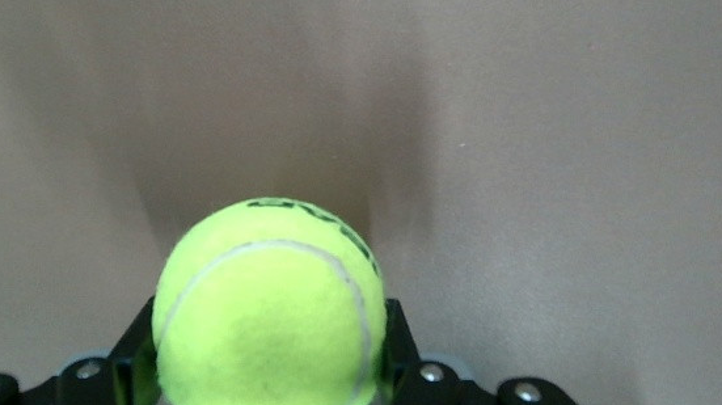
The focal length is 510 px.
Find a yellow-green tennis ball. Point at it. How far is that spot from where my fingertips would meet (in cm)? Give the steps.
Where the fingertips would meet: pixel (277, 323), depth: about 16.4 cm
Yellow-green tennis ball: pixel (271, 312), depth: about 12.4 cm
Forward = object depth - fingertip depth = 12.4 - 16.4 = -4.0 cm
Right of the fingertips: about 0.1 cm
Down from the fingertips: about -1.7 cm
Total distance = sqrt(forward^2 + right^2 + down^2) = sqrt((-4.0)^2 + 0.1^2 + (-1.7)^2) = 4.3 cm
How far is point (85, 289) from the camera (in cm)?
19.0
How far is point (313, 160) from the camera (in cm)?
17.0
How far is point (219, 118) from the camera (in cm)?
17.1
